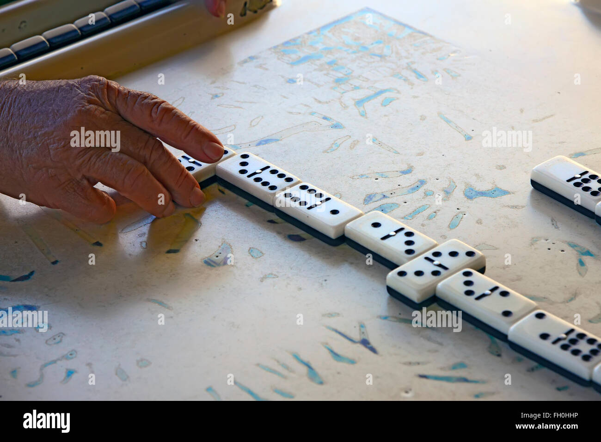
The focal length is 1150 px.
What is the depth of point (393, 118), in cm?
80.1
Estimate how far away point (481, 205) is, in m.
0.702
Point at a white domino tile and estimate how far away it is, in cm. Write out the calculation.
Pixel: (484, 299)
Edges: (438, 283), (525, 315)
Size in the image = √((525 - 438)² + (315 - 283)²) = 93 px
Actual size ≈ 4.9 cm
Distance = focal length · actual size / size in the image = 1150 · 4.9 / 93 = 60.6 cm
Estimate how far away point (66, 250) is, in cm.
69.2
